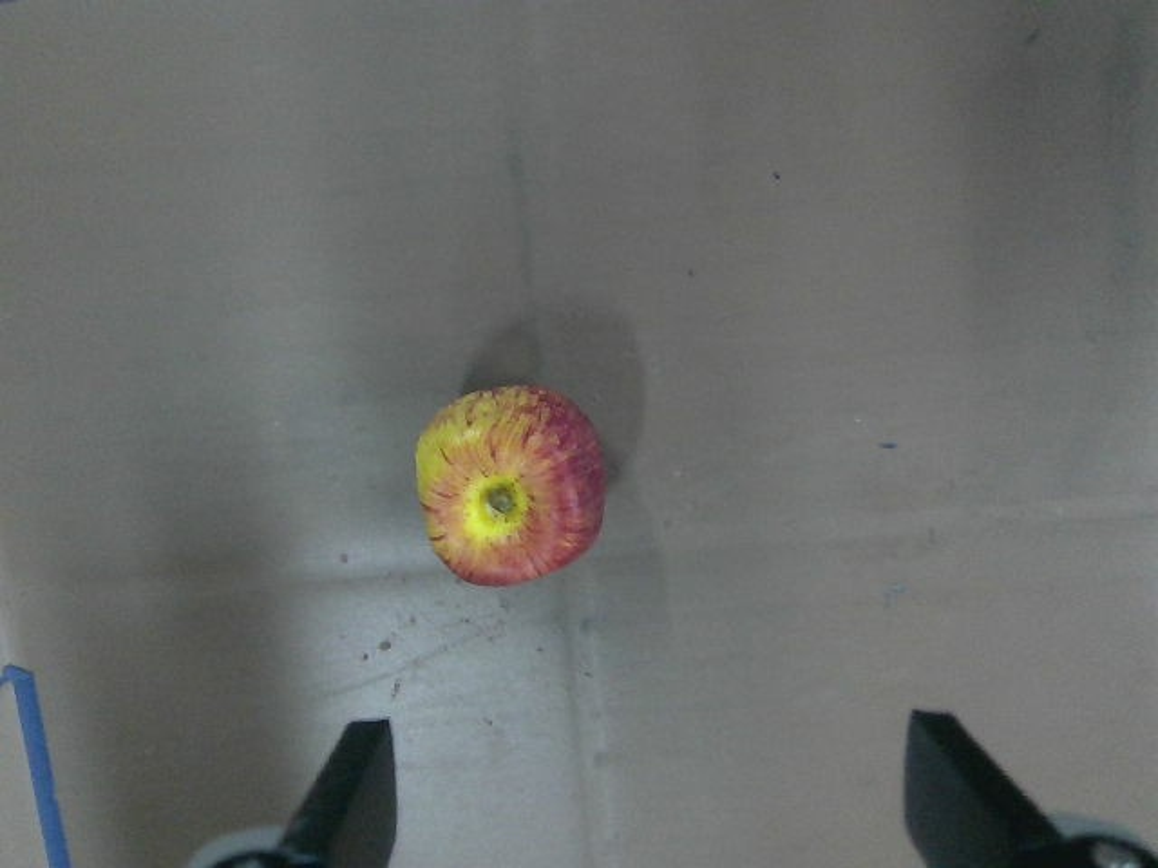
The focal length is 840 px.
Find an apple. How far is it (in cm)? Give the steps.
Location: (509, 460)
Endpoints: (491, 390), (533, 579)
Size in the image = sqrt((533 - 491)^2 + (579 - 390)^2) = 194 px
Actual size: about 6.4 cm
Depth = focal length * actual size / size in the image = 840 * 6.4 / 194 = 27.7 cm
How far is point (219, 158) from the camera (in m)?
0.316
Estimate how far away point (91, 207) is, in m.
0.321
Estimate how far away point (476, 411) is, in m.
0.273
